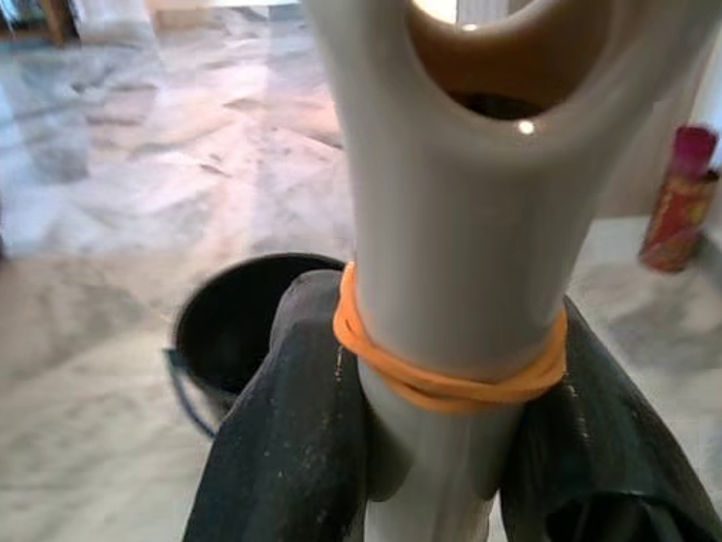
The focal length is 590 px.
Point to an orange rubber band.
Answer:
[465,392]

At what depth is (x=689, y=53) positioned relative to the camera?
5.9 cm

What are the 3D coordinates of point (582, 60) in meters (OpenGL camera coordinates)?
(0.024, 0.023, -0.063)

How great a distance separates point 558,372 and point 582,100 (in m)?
0.029

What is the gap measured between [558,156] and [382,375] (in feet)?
0.097

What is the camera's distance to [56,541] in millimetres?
878

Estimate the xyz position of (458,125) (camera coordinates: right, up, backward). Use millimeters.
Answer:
(10, 15, -61)

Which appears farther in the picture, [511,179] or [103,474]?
[103,474]

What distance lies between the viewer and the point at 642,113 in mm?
62

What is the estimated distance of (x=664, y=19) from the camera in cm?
5.6

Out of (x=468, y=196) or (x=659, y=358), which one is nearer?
(x=468, y=196)

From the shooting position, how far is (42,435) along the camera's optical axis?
1001 mm

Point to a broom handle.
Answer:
[451,205]

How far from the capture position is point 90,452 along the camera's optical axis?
0.972 meters

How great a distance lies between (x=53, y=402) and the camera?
3.458ft

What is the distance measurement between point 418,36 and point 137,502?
985 mm

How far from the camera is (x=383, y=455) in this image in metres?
0.071

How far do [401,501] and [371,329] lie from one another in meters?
0.030
